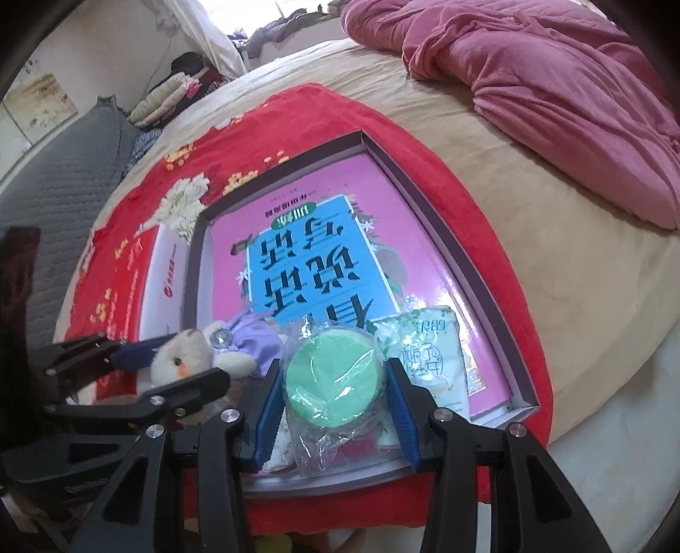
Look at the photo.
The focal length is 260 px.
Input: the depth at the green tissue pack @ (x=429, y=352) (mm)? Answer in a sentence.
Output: From where the picture was taken, the green tissue pack @ (x=429, y=352) is about 129 millimetres away.
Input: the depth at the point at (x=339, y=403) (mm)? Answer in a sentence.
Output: From where the picture was taken, the point at (x=339, y=403) is about 92 millimetres away.
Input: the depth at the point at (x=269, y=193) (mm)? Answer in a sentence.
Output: From where the picture was taken, the point at (x=269, y=193) is about 287 millimetres away.
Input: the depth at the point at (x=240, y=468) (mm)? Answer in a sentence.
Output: From where the picture was taken, the point at (x=240, y=468) is about 60 millimetres away.
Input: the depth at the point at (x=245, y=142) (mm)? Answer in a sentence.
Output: From where the picture was taken, the point at (x=245, y=142) is about 418 millimetres away.
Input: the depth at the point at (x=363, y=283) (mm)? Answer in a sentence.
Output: From where the picture was taken, the point at (x=363, y=283) is about 196 millimetres away.
